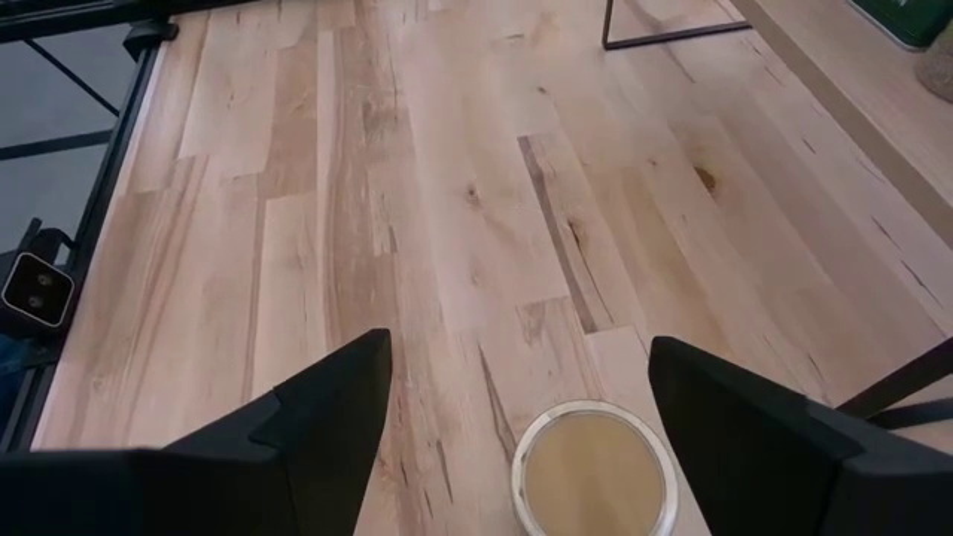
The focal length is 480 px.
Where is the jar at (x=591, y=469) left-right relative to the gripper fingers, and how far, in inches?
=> right 1.2
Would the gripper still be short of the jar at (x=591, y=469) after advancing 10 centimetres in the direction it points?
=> nope
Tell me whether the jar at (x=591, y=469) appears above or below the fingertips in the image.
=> below
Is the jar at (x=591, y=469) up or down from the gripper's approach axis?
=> down
